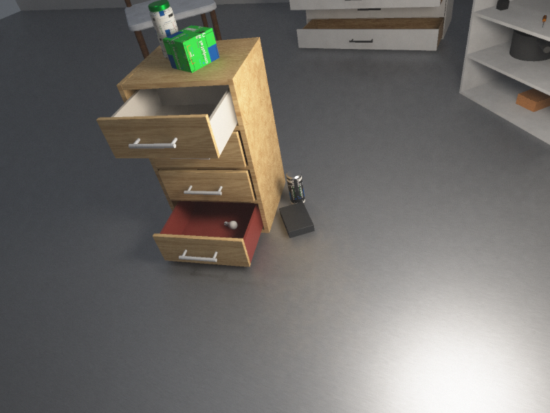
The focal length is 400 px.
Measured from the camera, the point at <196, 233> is 1.42 m away.
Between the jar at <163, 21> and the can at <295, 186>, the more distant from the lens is the can.
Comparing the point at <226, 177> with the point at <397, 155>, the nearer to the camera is the point at <226, 177>.
